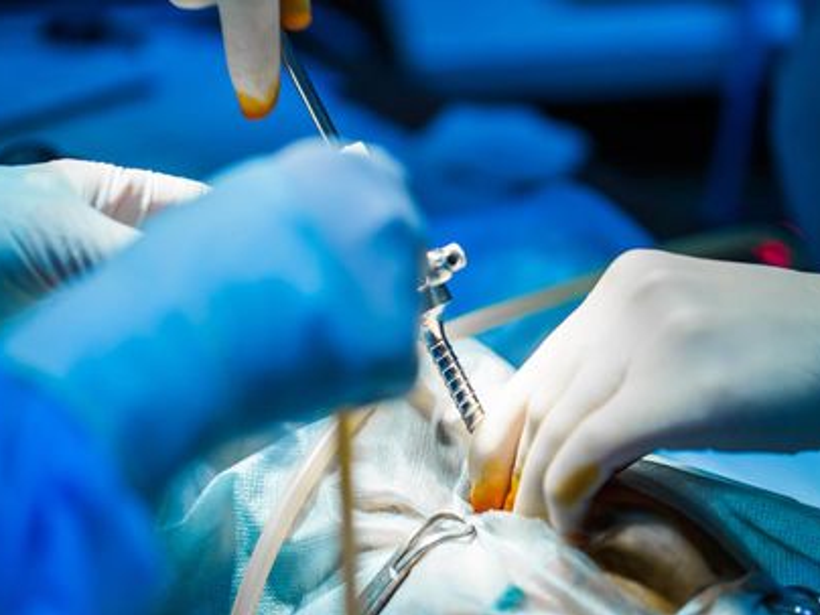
Is it more than 0.4 m from the camera to the blue surgical glove at (238, 309)? Return a boolean. true
From where this photo was taken, how far away is the metal surgical instrument at (431, 264)? Report lengths in m. 0.713 m
The spot at (390, 486) — depth? Report lengths in m. 0.786 m
What's the distance to the spot at (171, 289) from the camera position? Report lengths in m. 0.590 m
How far does the blue surgical glove at (238, 309) sit from the metal surgical instrument at (431, 264)? Report lengths in m. 0.135 m
how far away is the spot at (21, 595) from the camera in this shot
Report lengths in m. 0.525 m
What's the distance from my viewpoint to the spot at (122, 411)? Report lengths in m. 0.565 m
How far does the spot at (171, 289) sit from the spot at (122, 411)? Report lengths in m. 0.049 m
